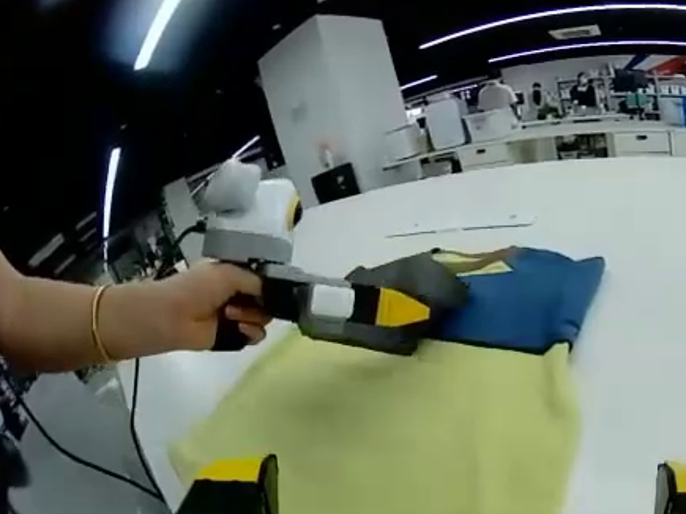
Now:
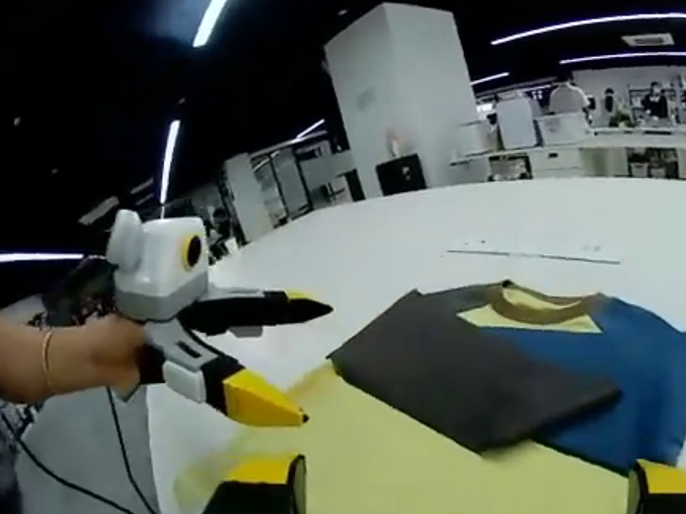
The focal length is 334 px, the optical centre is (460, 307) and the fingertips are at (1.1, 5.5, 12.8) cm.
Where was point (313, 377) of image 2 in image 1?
[281, 345]
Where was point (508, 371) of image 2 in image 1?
[438, 308]
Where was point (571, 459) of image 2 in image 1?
[492, 355]
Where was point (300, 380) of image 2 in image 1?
[269, 350]
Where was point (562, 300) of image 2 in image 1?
[480, 255]
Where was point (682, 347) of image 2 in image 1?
[577, 272]
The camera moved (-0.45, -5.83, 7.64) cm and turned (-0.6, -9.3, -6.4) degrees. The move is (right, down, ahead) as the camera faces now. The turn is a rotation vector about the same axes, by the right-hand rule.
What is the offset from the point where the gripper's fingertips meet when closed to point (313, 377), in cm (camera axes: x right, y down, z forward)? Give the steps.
Match in image 1: (281, 345)
Lens distortion: too large to triangulate
Depth ≈ 31.4 cm
Right of the camera ≈ -15.1 cm
Down from the camera ≈ 7.2 cm
From the fingertips = (right, down, depth) - fingertips = (-15.1, 7.2, 31.4) - (1.1, 5.5, 12.8) = (-16.2, 1.7, 18.6) cm
Between the fingers? no
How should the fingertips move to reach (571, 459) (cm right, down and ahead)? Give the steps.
Match in image 1: (492, 355)
Lens distortion: too large to triangulate
Depth ≈ 18.6 cm
Right of the camera ≈ 7.0 cm
Down from the camera ≈ 9.5 cm
From the fingertips = (right, down, depth) - fingertips = (7.0, 9.5, 18.6) - (1.1, 5.5, 12.8) = (5.9, 4.0, 5.8) cm
Between the fingers? no
